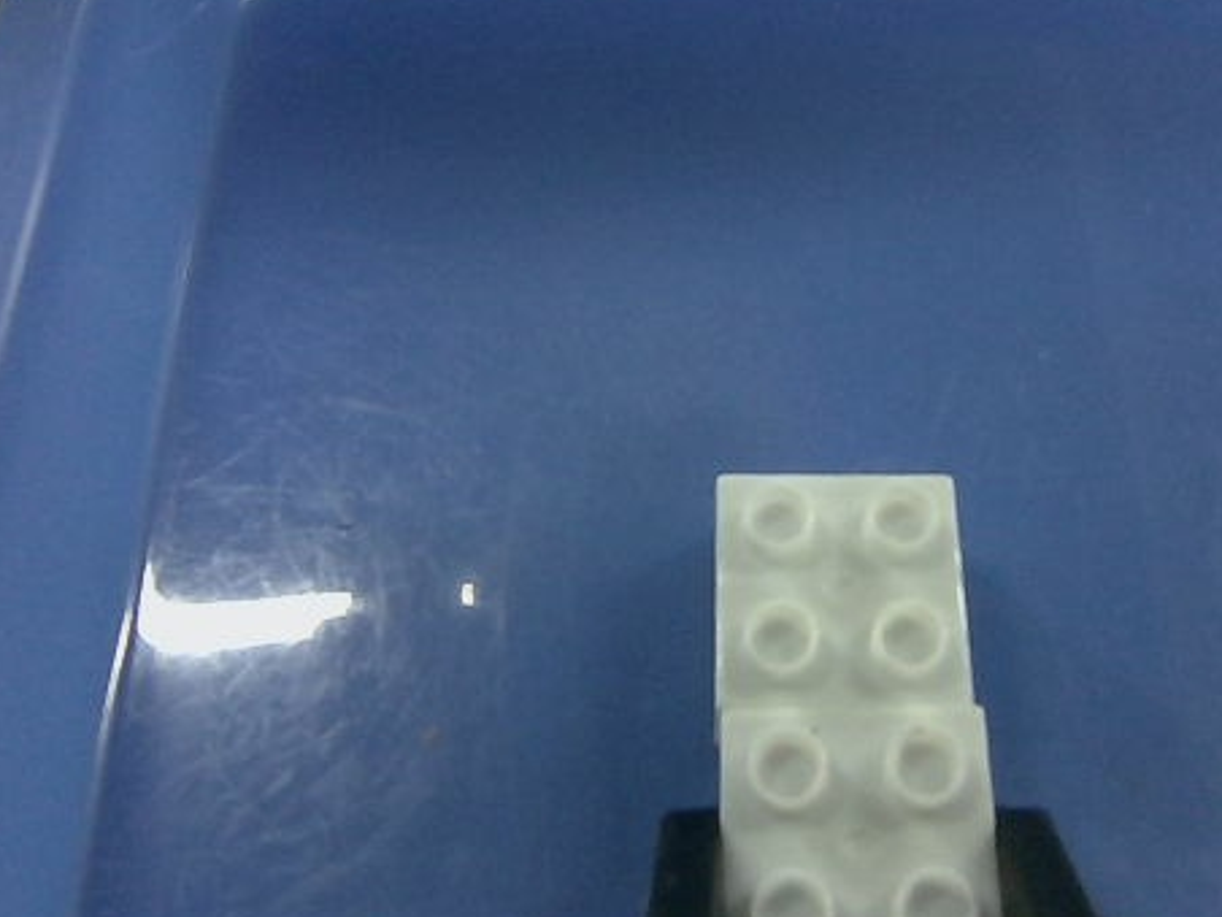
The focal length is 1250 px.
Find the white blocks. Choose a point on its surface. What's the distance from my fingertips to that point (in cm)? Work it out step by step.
Where the fingertips would meet: pixel (857, 897), depth ≈ 16.0 cm
White blocks: pixel (852, 683), depth ≈ 15.4 cm
Forward = object depth - fingertip depth = 15.4 - 16.0 = -0.6 cm
Right of the fingertips ≈ -0.1 cm
Down from the fingertips ≈ -2.9 cm
Straight-line distance = √(forward² + right² + down²) = √((-0.6)² + (-0.1)² + (-2.9)²) = 3.0 cm
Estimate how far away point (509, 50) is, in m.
0.230
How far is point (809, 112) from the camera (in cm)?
22.6
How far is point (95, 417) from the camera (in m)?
0.182
